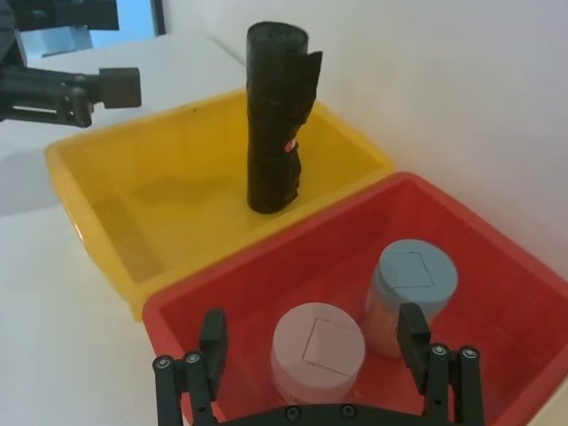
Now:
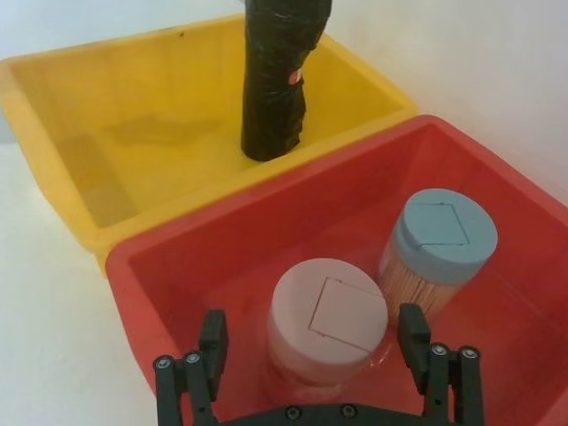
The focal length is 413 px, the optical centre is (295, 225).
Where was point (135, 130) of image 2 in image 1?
[156, 190]
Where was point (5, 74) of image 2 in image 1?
[55, 156]
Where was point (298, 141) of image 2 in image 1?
[297, 195]
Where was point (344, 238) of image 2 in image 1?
[338, 279]
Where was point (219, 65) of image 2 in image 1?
[226, 132]
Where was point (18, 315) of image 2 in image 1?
[65, 355]
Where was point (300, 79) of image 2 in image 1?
[295, 145]
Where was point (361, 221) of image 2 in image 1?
[352, 264]
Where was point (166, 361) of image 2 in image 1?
on the gripper
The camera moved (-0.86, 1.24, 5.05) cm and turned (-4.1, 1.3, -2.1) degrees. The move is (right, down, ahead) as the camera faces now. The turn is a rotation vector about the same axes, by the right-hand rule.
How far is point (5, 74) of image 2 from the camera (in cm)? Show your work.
Match in image 1: (55, 156)
Lens distortion: small
With the camera's turn undone = (55, 156) rotated by (4.1, -1.3, 2.1) degrees = (42, 115)
Shift in y = 115 - 74 = 41 px
Pixels from centre = 115 - 225 = -110 px
Depth = (focal length × move down - pixels from centre × move ahead) / shift = (413 × 1.24 - (-110) × 5.05) / 41 = (512.12 - (-555.5)) / 41 = 1067.62 / 41 = 26.0 cm
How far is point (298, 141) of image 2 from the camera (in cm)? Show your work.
Match in image 1: (297, 195)
Lens distortion: small
With the camera's turn undone = (297, 195) rotated by (4.1, -1.3, 2.1) degrees = (289, 165)
Shift in y = 165 - 141 = 24 px
Pixels from centre = 165 - 225 = -60 px
Depth = (focal length × move down - pixels from centre × move ahead) / shift = (413 × 1.24 - (-60) × 5.05) / 24 = (512.12 - (-303)) / 24 = 815.12 / 24 = 34.0 cm
